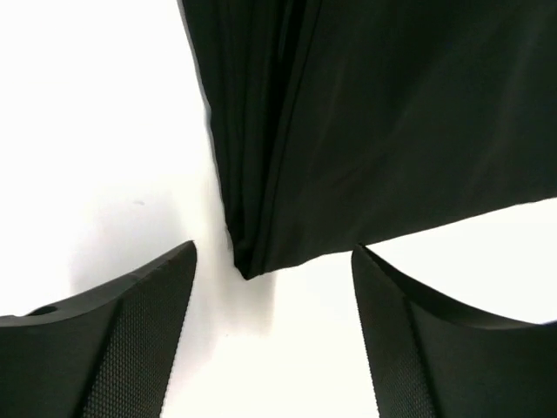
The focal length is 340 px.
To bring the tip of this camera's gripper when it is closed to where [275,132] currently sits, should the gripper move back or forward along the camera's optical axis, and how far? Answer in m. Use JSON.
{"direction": "forward", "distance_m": 0.055}

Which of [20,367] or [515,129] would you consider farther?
[515,129]

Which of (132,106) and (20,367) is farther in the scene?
(132,106)

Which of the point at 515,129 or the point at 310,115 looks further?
the point at 515,129

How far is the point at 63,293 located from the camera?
20.1 centimetres

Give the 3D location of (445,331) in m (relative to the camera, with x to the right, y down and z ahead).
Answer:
(0.029, 0.022, 0.061)

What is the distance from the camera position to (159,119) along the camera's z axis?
19.3cm

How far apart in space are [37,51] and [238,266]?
0.160 m

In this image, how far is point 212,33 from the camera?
0.595 feet

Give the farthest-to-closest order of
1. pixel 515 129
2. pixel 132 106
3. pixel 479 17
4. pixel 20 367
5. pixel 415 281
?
pixel 515 129, pixel 479 17, pixel 132 106, pixel 415 281, pixel 20 367

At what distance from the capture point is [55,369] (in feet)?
0.197

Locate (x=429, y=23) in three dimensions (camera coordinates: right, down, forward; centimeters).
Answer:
(9.3, -11.9, 21.7)

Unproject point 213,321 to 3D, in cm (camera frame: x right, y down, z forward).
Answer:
(-5.0, 8.0, 24.4)

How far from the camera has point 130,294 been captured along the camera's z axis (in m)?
0.090

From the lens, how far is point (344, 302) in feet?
0.931

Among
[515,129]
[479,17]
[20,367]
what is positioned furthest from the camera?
[515,129]

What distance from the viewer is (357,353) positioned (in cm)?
30.8

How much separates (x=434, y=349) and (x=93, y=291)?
0.087 meters

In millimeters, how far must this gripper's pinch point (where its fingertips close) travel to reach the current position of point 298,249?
89

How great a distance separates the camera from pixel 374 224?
253 mm

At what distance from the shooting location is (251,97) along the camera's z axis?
0.628 ft

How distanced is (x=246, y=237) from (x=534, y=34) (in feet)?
0.851

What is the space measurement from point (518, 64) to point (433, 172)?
0.342ft

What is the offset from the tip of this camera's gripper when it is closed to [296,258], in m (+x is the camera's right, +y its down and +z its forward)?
(0.014, 0.015, 0.090)

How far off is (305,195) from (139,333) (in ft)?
0.467

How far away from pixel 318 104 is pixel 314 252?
10.1 centimetres

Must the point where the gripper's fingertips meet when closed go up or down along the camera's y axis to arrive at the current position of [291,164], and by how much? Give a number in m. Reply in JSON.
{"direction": "up", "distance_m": 0.046}
